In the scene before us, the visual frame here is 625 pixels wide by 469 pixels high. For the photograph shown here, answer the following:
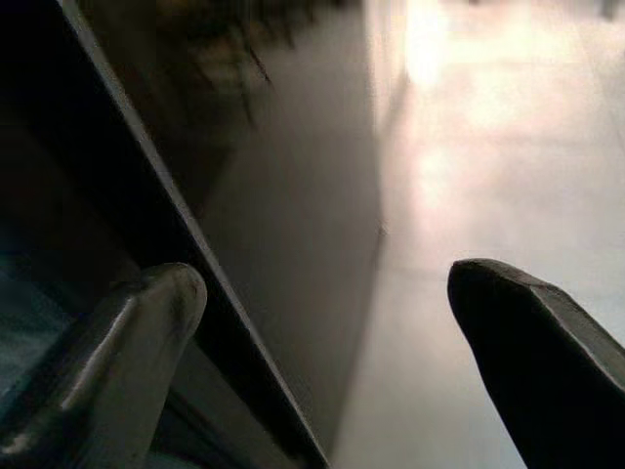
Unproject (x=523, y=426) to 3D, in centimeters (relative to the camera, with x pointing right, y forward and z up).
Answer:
(4.1, 7.7, -3.8)

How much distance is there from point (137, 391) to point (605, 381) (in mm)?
77

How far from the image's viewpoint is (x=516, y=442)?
3.16 inches

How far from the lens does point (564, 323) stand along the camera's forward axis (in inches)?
2.65

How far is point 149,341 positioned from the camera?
3.03 inches

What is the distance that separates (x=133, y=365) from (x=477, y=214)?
0.975 metres

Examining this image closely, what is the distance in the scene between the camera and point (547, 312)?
7.0 centimetres

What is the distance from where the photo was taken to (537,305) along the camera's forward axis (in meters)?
0.072

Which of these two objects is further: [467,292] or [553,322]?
[467,292]

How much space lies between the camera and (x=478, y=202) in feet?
3.162

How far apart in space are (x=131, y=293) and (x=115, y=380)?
1.7cm

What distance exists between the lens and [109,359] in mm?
64

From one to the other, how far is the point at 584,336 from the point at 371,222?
2.296 ft

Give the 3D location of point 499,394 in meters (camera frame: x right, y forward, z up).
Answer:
(0.040, 0.085, -0.035)

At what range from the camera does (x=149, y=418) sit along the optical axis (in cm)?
7.9

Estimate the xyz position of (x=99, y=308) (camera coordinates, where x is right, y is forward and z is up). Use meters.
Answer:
(-0.040, 0.073, -0.015)

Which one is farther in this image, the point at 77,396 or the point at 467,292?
the point at 467,292

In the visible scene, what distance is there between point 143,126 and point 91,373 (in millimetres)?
100

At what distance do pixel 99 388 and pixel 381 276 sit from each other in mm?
849

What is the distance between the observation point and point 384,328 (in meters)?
0.840
